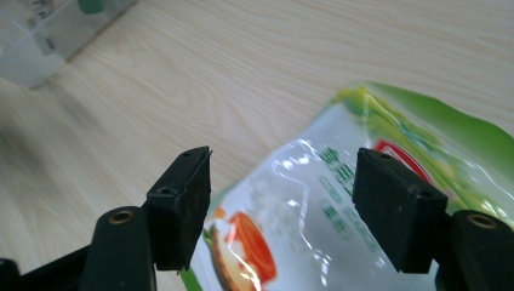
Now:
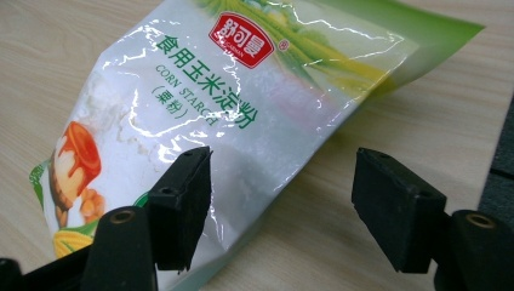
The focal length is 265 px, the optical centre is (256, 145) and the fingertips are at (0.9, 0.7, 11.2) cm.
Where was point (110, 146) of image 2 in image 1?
[284, 252]
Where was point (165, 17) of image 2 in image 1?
[328, 130]
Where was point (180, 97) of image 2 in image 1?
[344, 217]
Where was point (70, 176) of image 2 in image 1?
[242, 268]
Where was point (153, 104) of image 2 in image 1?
[320, 218]
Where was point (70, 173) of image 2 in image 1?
[241, 265]
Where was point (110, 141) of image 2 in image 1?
[284, 247]
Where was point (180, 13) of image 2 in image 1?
[341, 128]
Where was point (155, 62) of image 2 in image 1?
[319, 172]
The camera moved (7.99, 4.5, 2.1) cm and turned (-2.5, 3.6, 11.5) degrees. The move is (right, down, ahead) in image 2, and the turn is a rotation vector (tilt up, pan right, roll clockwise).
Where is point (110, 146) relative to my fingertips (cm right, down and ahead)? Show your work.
In image 1: (284, 252)
Lens distortion: small
Without the rotation = (284, 252) rotated by (2.5, -3.6, -11.5) degrees = (286, 232)
Shift in x = 286 - 110 = 176 px
Pixels from centre = 286 - 256 = 30 px
Depth = (focal length × move right - pixels from centre × move ahead) / shift = (265 × 7.99 - 30 × 2.1) / 176 = (2117.35 - 63) / 176 = 2054.35 / 176 = 11.7 cm
Right of the camera = (x - centre x) × depth / focal length = (110 - 256) × 11.7 / 265 = -6.4 cm
Down from the camera = (y - centre y) × depth / focal length = (146 - 145) × 11.7 / 265 = 0.0 cm
From the fingertips = (right, down, depth) - fingertips = (-6.4, 0.0, 11.7) - (0.9, 0.7, 11.2) = (-7.3, -0.7, 0.5) cm
Would the fingertips close on that exact spot? no
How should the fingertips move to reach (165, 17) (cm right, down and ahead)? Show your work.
In image 1: (328, 130)
Lens distortion: small
Without the rotation = (328, 130) rotated by (2.5, -3.6, -11.5) degrees = (305, 106)
Shift in x = 305 - 165 = 140 px
Pixels from centre = 305 - 256 = 49 px
Depth = (focal length × move right - pixels from centre × move ahead) / shift = (265 × 7.99 - 49 × 2.1) / 140 = (2117.35 - 102.9) / 140 = 2014.45 / 140 = 14.4 cm
Right of the camera = (x - centre x) × depth / focal length = (165 - 256) × 14.4 / 265 = -4.9 cm
Down from the camera = (y - centre y) × depth / focal length = (17 - 145) × 14.4 / 265 = -7.0 cm
From the fingertips = (right, down, depth) - fingertips = (-4.9, -7.0, 14.4) - (0.9, 0.7, 11.2) = (-5.8, -7.7, 3.2) cm
Would the fingertips close on that exact spot? no
